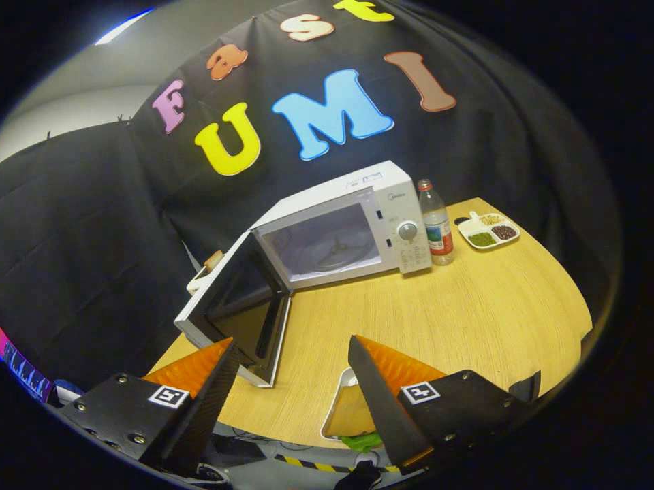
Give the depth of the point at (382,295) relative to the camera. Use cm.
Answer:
45.6 centimeters.
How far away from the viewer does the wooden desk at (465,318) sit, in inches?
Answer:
12.2 inches.
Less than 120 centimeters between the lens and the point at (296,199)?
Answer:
Yes.
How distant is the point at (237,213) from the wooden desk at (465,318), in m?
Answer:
0.896 meters.
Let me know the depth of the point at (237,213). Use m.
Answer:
0.885 meters.
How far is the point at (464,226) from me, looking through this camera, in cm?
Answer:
53.3 centimeters.
